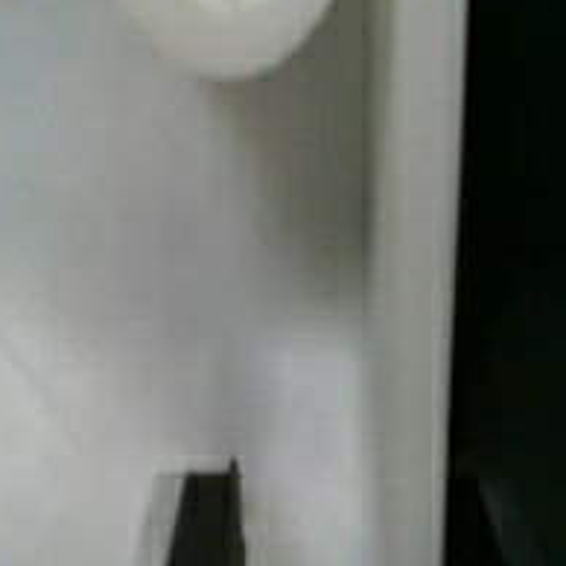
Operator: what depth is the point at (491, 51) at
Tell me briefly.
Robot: The camera is 7.1 centimetres from the point at (491, 51).
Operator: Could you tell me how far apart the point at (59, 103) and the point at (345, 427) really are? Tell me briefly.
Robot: That's roughly 6.1 centimetres.
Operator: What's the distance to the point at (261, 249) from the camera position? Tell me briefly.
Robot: Roughly 8.4 centimetres.
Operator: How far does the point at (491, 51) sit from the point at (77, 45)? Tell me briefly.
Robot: Approximately 6.8 centimetres.
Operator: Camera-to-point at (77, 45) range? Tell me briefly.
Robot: I'd estimate 7.9 centimetres.
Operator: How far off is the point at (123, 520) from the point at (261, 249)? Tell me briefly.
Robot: Roughly 4.3 centimetres in a straight line.
